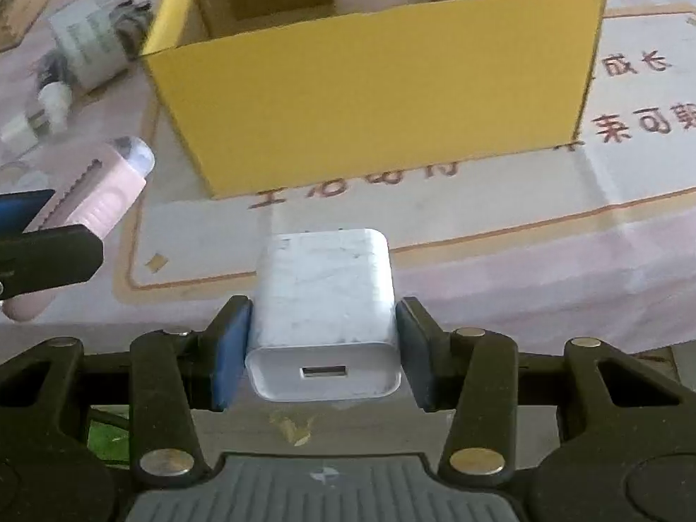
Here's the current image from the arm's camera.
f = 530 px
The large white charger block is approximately 3.7 centimeters in width.
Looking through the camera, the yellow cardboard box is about 26.8 centimeters away.
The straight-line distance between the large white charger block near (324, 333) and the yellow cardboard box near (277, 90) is 16.6 centimeters.
